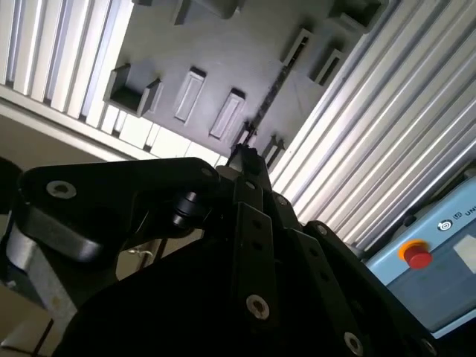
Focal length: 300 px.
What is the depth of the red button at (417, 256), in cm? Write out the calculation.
True span ≈ 3.0 cm
Edges: (411, 247), (425, 267)
Apparent span = √((425 − 411)² + (267 − 247)²) = 24 px
Distance from the camera = focal length × true span / apparent span = 300 × 3.0 / 24 = 37.5 cm
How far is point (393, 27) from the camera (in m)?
0.287
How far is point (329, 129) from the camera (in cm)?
34.1
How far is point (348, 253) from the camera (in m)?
0.108
